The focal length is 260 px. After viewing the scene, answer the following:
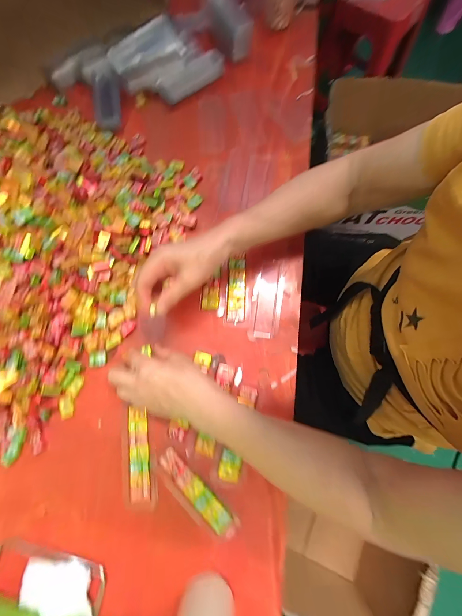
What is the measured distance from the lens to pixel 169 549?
1.148ft

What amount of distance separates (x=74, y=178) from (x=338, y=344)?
20.12 inches

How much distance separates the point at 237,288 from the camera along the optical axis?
0.43 meters

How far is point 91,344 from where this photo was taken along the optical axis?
1.316 ft

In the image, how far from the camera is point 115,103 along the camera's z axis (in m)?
0.59

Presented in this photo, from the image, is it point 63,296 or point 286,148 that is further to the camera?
point 286,148

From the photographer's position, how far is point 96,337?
0.41 m

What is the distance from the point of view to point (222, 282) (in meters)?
0.43

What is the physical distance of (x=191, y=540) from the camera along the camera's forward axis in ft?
1.16

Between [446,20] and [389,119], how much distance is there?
1.26m

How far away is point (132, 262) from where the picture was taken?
0.43 metres

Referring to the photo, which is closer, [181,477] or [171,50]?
[181,477]

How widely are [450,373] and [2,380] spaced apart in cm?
51.8

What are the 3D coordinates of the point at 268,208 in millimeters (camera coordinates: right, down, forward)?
(50, -132, 347)

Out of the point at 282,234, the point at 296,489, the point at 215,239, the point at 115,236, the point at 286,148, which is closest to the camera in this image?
the point at 296,489

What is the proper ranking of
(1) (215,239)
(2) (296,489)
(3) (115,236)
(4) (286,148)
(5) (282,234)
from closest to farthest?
(2) (296,489)
(1) (215,239)
(5) (282,234)
(3) (115,236)
(4) (286,148)

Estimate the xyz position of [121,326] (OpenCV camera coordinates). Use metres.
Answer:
(-0.170, 0.029, 0.411)

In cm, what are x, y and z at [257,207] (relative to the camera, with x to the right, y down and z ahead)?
(3.5, -13.4, 34.8)

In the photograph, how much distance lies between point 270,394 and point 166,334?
0.595ft

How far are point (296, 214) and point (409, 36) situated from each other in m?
1.24

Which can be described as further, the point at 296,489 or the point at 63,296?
the point at 63,296

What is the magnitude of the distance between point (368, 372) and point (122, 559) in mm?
422

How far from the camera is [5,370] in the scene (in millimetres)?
363
